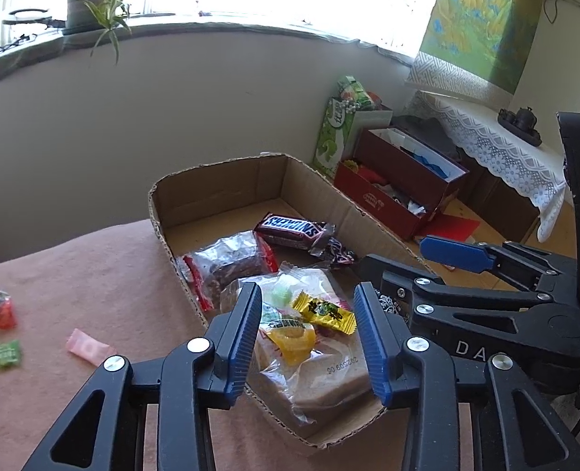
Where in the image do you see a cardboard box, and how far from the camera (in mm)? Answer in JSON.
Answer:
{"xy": [219, 176], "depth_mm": 299}

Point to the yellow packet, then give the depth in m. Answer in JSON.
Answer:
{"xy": [326, 312], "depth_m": 0.194}

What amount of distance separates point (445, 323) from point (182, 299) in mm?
213

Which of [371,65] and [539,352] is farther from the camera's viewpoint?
[371,65]

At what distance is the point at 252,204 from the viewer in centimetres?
34.5

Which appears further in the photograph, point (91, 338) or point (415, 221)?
point (415, 221)

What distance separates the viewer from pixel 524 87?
1376 mm

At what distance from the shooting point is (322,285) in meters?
0.230

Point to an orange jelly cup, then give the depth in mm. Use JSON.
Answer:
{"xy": [290, 336], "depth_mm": 168}

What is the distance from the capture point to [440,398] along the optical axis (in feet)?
0.181

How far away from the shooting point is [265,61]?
63.2 centimetres

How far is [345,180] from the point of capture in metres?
0.844

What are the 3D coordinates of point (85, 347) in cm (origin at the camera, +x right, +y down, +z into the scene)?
(-17.0, 9.6, 18.4)

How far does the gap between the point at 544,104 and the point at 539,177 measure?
136.0cm

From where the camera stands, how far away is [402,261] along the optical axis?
24.5 centimetres

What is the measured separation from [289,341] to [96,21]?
25.88 inches

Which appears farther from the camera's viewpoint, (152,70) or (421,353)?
(152,70)

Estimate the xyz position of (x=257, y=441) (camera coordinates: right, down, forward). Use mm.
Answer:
(-25, 144, 164)

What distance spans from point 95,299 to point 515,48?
2.170 meters

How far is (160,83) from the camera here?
531 mm
